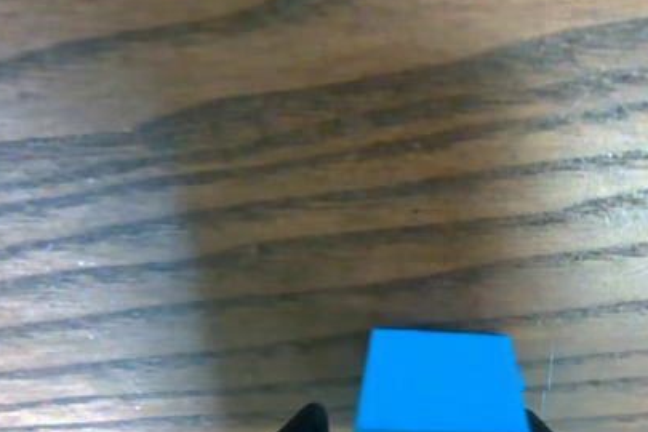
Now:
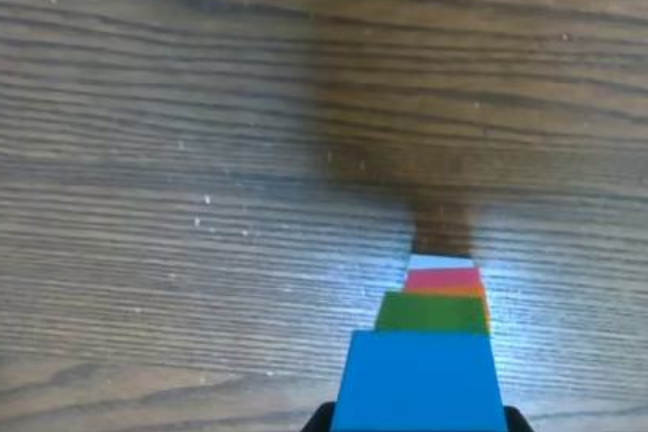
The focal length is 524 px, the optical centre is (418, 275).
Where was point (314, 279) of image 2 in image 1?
out of view
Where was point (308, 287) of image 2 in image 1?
out of view
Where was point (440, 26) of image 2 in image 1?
out of view
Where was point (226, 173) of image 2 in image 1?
out of view
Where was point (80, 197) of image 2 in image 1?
out of view
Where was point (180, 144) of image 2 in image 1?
out of view
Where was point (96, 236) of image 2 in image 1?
out of view
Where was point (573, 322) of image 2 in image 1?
out of view
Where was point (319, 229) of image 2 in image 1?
out of view
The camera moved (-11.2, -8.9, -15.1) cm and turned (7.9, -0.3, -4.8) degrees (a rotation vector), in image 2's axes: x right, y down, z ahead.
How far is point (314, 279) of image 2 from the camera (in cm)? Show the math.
Same point in image 1: out of view, so can't triangulate
Depth ≈ 22.0 cm
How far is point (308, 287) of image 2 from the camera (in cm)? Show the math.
Same point in image 1: out of view, so can't triangulate
Depth ≈ 22.1 cm
